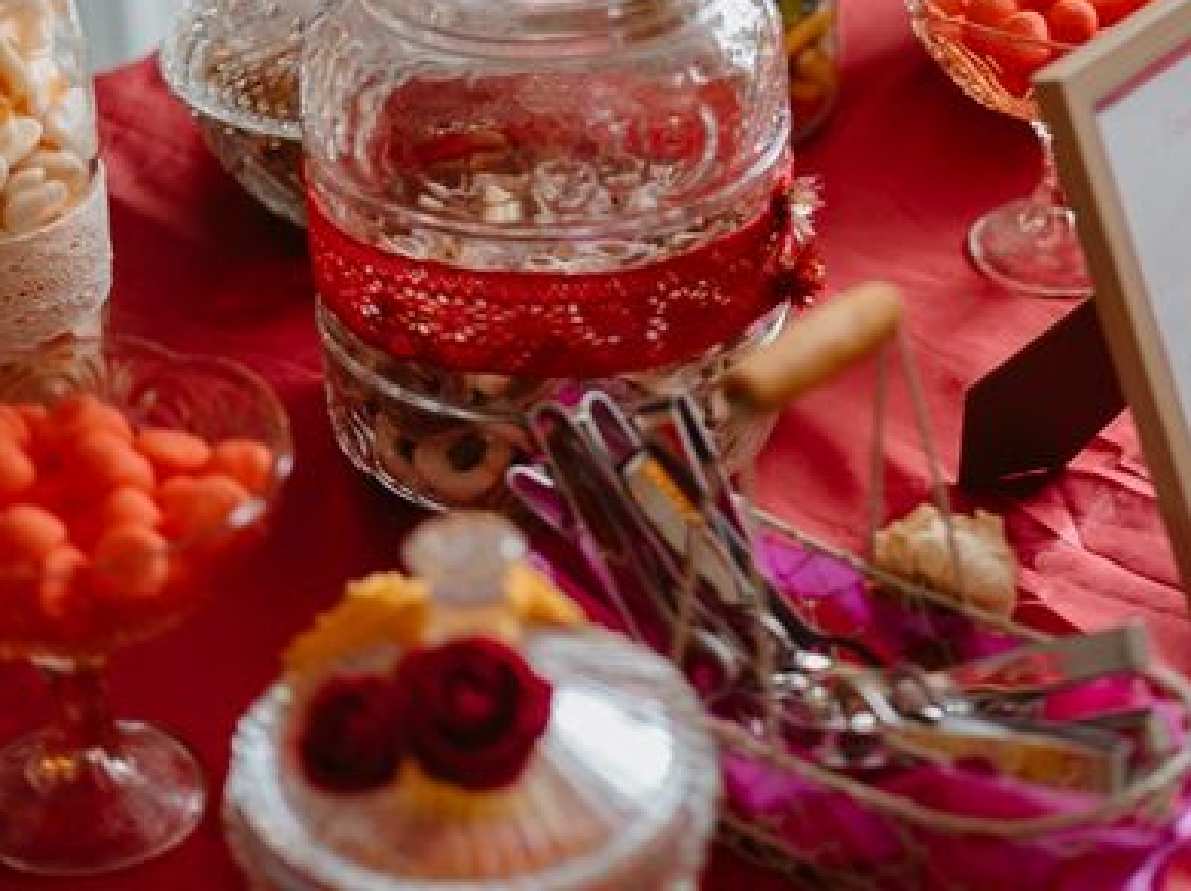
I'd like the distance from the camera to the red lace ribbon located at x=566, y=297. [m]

1.282 meters

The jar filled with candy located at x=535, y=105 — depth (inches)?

52.2 inches

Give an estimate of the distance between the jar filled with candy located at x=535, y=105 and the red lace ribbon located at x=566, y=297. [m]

0.078 meters

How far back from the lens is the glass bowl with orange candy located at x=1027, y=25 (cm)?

142.1 centimeters

